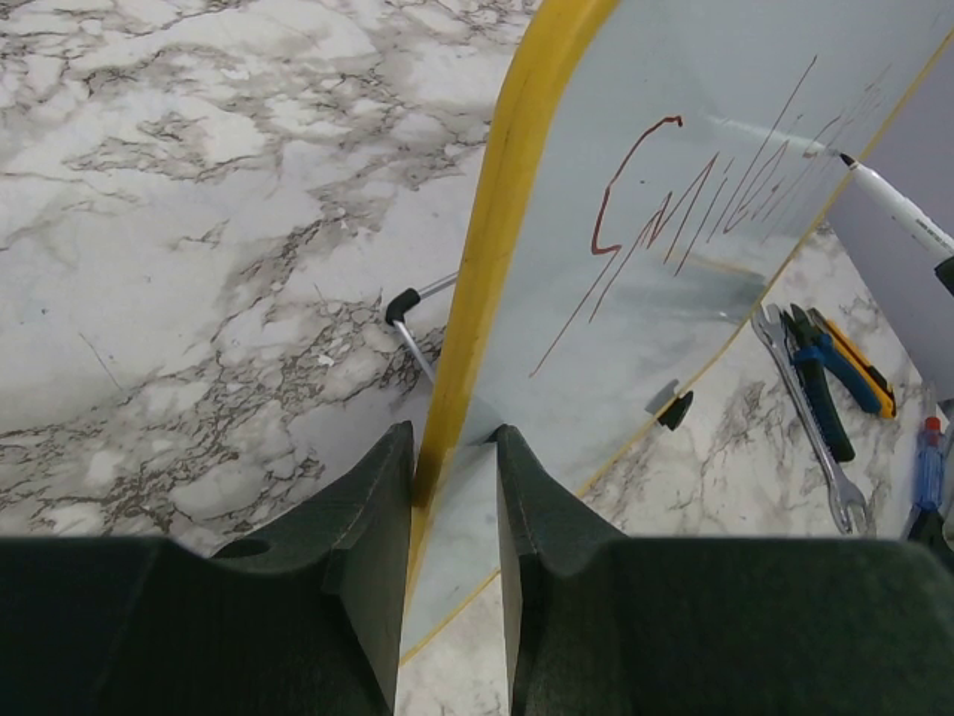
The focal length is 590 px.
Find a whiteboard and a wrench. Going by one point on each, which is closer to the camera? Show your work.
Whiteboard: at (677, 193), depth ≈ 12.9 cm
Wrench: at (845, 495), depth ≈ 52.5 cm
Compare the depths: 12.9 < 52.5
Closer: whiteboard
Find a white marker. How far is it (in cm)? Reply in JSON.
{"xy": [902, 209], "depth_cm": 27.3}
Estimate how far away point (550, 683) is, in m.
0.06
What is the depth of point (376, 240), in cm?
35.2
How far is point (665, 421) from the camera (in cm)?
41.9
